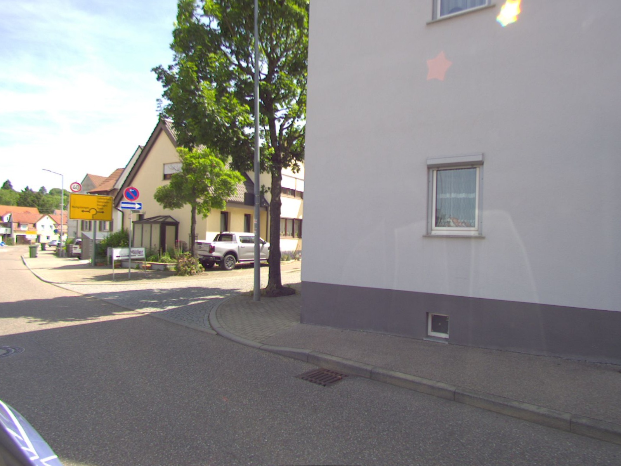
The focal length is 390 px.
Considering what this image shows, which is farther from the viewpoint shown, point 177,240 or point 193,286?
point 177,240

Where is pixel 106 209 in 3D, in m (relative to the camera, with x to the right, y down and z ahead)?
(-12.52, -1.39, 24.21)

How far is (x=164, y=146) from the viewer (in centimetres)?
2345

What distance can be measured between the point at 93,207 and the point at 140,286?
13.9m

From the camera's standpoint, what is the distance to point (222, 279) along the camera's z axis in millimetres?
14878

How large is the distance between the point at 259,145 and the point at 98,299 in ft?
18.1

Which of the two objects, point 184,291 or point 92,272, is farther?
point 92,272

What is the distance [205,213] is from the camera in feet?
62.6

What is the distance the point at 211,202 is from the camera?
61.3 ft

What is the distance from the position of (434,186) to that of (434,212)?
0.39 m

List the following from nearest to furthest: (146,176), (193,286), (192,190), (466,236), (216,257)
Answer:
(466,236) < (193,286) < (192,190) < (216,257) < (146,176)

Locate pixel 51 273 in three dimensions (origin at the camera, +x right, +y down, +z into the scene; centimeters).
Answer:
(-1134, 174, 1741)

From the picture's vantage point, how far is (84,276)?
16192 mm

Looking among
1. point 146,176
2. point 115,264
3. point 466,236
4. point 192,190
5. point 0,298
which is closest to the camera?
point 466,236

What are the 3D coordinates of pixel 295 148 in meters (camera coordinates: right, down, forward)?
(-0.44, -2.46, 11.69)

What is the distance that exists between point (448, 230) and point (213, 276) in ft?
39.4

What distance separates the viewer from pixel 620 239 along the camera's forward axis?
4.51 metres

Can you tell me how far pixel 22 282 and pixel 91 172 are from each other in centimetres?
4860

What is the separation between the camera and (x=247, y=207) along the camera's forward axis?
24.0m

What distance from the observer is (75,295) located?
1066 cm

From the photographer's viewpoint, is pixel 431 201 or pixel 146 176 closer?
pixel 431 201

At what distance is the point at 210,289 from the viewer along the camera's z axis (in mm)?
11428

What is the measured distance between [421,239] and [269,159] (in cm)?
554
